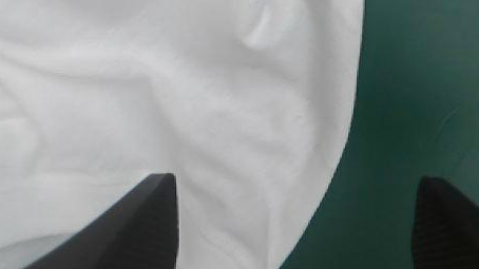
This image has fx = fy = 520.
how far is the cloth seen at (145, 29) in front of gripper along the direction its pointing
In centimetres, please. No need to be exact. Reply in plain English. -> The gripper's remaining advance to be level with the cloth seen at (145, 29) is 11 cm.
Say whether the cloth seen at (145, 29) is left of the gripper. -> Yes
